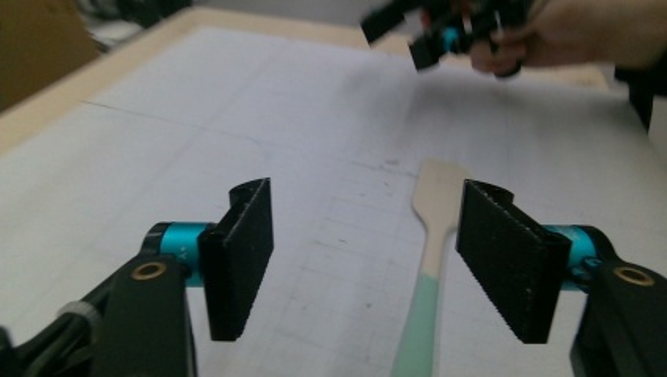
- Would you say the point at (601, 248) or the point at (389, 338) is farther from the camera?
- the point at (389, 338)
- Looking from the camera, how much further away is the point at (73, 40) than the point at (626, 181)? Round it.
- around 46 inches
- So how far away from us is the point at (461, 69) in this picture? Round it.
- around 15 inches
